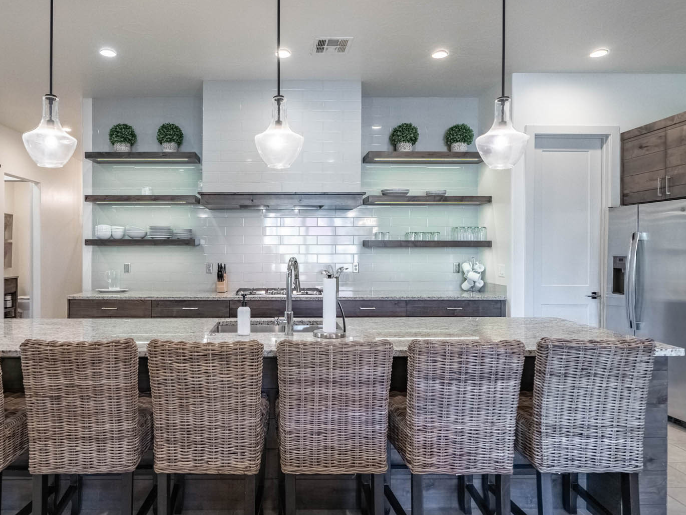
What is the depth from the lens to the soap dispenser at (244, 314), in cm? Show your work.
Edges: (244, 294), (243, 335)
Physical size across the view ≈ 20.1 cm
Size in pixels = sqrt((244 - 243)^2 + (335 - 294)^2) = 41 px
Focal length ≈ 470 px
Depth = focal length * physical size / size in pixels = 470 * 20.1 / 41 = 230.4 cm
